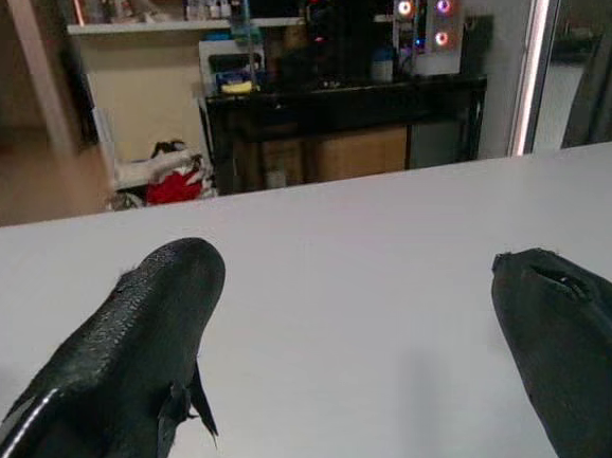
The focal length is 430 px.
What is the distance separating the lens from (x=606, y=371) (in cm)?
6.5

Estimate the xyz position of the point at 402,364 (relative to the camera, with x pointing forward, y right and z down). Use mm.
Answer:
(302, 68, 95)

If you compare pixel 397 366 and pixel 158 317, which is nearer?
pixel 158 317

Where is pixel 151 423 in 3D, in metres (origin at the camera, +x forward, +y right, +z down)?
(0.068, -0.024, 0.030)

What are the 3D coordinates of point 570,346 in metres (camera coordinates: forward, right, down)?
(0.073, 0.045, 0.020)

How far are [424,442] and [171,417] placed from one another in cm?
21.0

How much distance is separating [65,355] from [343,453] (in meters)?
0.22

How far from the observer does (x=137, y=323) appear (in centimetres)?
6.7

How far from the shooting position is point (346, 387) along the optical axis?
28.7 cm

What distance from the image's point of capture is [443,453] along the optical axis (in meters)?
0.23

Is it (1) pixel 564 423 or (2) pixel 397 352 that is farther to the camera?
(2) pixel 397 352

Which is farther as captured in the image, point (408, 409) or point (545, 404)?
point (408, 409)

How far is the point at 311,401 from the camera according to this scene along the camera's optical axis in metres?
0.28

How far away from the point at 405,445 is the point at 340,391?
0.06 metres

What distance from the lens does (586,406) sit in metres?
0.07

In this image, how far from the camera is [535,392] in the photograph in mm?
86

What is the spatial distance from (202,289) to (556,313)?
0.07 m

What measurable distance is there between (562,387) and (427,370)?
0.23 meters

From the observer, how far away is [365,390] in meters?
0.28

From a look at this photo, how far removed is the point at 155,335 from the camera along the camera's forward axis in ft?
0.22
